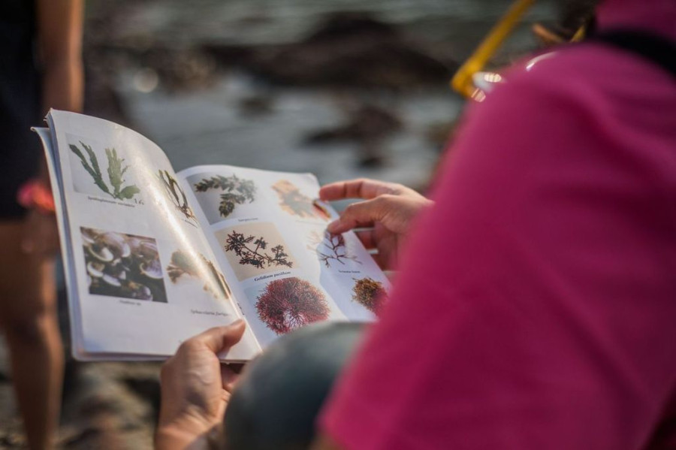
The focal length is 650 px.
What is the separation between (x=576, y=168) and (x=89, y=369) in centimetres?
185

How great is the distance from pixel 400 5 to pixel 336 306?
6.76 metres

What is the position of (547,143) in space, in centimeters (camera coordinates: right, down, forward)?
(14, -5, 42)

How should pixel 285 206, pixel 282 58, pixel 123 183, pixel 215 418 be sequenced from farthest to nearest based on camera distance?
pixel 282 58 → pixel 285 206 → pixel 123 183 → pixel 215 418

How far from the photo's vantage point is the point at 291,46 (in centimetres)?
570

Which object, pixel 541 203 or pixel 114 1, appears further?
pixel 114 1

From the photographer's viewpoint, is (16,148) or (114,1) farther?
(114,1)

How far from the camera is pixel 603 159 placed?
418 millimetres

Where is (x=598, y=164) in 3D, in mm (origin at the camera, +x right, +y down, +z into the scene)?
(168, -39, 419)

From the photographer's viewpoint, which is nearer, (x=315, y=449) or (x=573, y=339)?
(x=573, y=339)

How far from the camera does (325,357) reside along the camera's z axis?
0.56 metres

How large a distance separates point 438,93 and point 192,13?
4.04 m

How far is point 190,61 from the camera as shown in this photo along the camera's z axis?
5496 mm

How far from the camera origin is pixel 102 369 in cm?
198

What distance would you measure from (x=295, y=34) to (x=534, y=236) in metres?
6.15

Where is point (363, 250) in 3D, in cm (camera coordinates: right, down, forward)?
(5, 5, 123)

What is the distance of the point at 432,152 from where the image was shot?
3920mm

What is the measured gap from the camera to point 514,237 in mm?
424

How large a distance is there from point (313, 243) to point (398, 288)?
74cm

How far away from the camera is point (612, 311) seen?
0.42m

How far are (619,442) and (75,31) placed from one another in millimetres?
1446

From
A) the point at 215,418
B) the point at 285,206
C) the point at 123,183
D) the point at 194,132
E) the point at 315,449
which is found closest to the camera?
the point at 315,449

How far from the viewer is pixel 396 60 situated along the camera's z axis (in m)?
5.25
